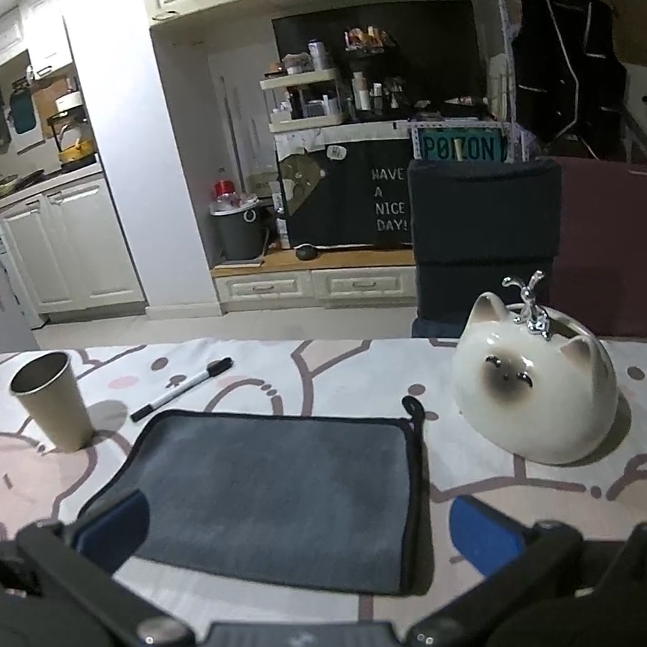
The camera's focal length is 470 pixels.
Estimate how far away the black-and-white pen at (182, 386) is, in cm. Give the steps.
True size ~ 14.9 cm
Edges: (130, 417), (231, 358)
Size in the image = sqrt((231 - 130)**2 + (417 - 358)**2) = 117 px
Depth = focal length * true size / size in the image = 470 * 14.9 / 117 = 59.9 cm
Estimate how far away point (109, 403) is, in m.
0.575
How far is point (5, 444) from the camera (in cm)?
54.3
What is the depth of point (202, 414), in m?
0.510
